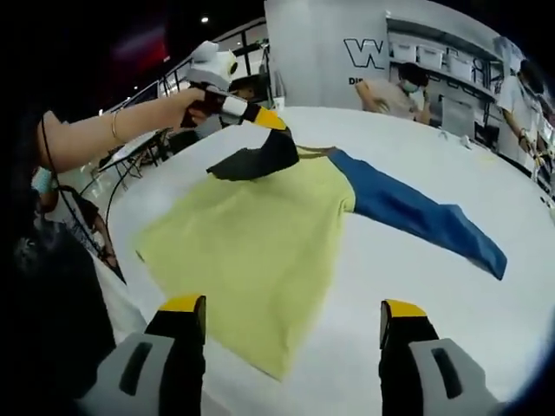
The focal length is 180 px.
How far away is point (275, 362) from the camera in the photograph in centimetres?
12.7

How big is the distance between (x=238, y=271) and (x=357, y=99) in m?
2.72

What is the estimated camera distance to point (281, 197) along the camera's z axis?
30.6cm

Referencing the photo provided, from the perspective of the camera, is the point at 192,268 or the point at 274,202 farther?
the point at 274,202

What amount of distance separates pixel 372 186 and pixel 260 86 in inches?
106.09

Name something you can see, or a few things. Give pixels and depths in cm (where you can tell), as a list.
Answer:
- blue sleeve (416, 212): 22.9 cm
- black sleeve (256, 160)
- white table (408, 286): 16.3 cm
- T-shirt (260, 234): 24.9 cm

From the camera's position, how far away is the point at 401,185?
0.29m

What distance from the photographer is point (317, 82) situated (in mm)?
2061

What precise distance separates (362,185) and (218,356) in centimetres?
32.4

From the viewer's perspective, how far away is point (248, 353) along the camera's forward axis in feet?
0.44

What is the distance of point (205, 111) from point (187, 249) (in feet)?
0.70

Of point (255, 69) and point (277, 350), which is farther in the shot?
point (255, 69)

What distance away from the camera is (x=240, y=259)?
0.22 metres

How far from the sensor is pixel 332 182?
321mm

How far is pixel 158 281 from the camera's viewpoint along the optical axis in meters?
0.20

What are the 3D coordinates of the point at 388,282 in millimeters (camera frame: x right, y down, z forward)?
(113, 74, 172)

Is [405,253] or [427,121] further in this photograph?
[427,121]

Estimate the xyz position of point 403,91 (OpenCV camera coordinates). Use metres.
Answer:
(0.902, -0.967, 0.947)
